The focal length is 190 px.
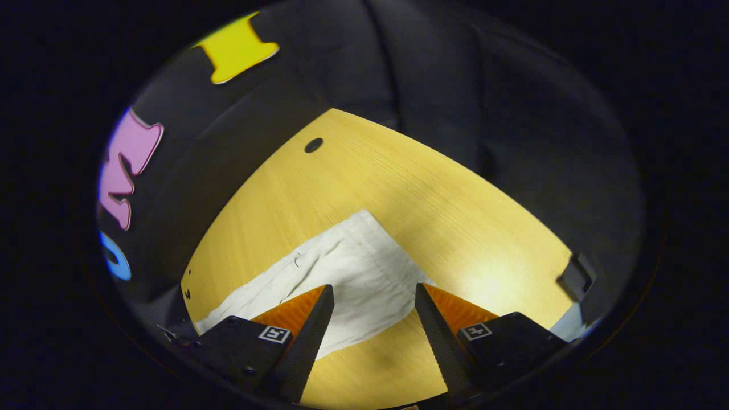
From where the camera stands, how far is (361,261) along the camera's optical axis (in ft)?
0.728

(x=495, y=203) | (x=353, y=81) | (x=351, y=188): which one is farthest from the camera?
(x=353, y=81)

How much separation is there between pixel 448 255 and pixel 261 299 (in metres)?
0.296

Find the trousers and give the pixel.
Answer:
(347, 278)

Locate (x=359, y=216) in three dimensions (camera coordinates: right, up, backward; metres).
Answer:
(-0.009, -0.012, -0.259)

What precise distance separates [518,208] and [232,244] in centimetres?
54.4

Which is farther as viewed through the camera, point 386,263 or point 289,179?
point 289,179

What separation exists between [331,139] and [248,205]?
25.9 centimetres

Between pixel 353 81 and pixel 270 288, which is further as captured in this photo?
pixel 353 81

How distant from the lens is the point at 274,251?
0.279 m

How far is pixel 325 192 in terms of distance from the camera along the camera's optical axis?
0.301 m

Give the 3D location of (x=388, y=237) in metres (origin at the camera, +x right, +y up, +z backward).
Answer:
(0.029, -0.041, -0.231)

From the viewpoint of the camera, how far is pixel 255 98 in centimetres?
31.0

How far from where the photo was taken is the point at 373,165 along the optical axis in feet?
0.979

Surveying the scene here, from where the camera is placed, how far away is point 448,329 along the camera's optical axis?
2.68 inches

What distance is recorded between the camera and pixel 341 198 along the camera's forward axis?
0.285 meters

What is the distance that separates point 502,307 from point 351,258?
0.209 metres

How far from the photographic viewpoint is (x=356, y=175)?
0.299 metres
